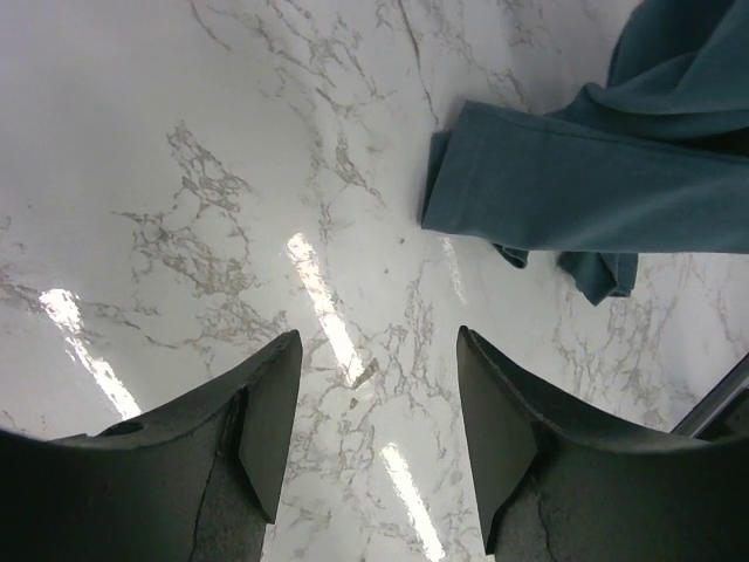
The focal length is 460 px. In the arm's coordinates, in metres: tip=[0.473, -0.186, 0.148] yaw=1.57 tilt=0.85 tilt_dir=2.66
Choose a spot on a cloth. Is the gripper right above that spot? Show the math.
Cloth: at (610, 178)
Where the gripper would land: (270, 284)
Error right in the picture ~ 0.167 m
Error up in the picture ~ 0.059 m
Picture right, in the arm's axes = (cos(yaw), sin(yaw)) = (cos(1.57), sin(1.57)) = (0.001, 1.000)
Picture up, in the arm's axes = (-sin(yaw), cos(yaw)) = (-1.000, 0.001)
Move = error right * picture right + error up * picture up = 0.167 * (0.001, 1.000) + 0.059 * (-1.000, 0.001) = (-0.059, 0.167) m
New position = tip + move = (0.473, -0.186) + (-0.059, 0.167) = (0.414, -0.019) m
Distance to move = sqrt((-0.059)**2 + 0.167**2) = 0.177 m
Lined up (within 0.02 m)? 0.177 >= 0.02, so no
